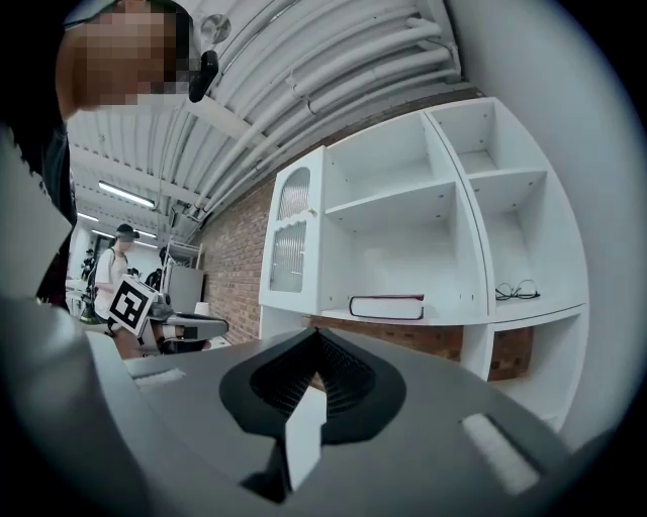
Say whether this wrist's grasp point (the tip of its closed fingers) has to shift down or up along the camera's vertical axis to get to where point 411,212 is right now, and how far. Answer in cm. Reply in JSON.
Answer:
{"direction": "up", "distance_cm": 19.3}

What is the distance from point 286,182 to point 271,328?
2.151 feet

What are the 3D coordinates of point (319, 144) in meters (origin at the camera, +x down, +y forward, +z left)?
(-0.914, 1.092, 0.022)

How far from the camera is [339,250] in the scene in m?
0.546

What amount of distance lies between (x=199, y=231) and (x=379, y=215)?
4.148m

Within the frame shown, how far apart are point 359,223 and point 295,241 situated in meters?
0.240

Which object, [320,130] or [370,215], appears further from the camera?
[320,130]

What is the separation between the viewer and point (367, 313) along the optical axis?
0.322 meters

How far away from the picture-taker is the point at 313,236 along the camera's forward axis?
471 mm

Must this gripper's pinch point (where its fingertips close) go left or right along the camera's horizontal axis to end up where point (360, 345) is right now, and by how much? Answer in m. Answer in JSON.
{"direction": "right", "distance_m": 0.030}

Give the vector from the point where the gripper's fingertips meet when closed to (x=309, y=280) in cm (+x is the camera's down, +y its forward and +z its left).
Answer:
(1.8, 33.7, 3.1)

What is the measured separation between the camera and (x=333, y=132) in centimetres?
103.4

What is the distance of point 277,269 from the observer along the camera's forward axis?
564 millimetres

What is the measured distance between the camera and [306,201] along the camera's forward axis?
53.3cm

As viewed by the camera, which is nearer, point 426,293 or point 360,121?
point 426,293

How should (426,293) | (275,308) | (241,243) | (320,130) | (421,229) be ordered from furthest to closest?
(241,243) → (320,130) → (275,308) → (421,229) → (426,293)

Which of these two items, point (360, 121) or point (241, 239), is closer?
point (360, 121)

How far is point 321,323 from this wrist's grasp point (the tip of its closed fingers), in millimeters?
708

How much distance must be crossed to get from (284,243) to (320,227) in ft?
0.572

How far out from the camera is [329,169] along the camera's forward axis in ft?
1.834

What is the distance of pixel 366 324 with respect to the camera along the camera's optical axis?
62.1 cm

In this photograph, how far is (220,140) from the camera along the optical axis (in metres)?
1.329

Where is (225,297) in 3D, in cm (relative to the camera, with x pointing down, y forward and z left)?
(44.5, 146.1, 104.2)

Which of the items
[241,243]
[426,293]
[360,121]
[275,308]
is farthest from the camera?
[241,243]

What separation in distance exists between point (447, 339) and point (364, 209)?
0.559 meters

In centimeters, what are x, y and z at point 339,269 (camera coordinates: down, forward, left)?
(4.6, 53.2, -5.8)

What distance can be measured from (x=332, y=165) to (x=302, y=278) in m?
0.478
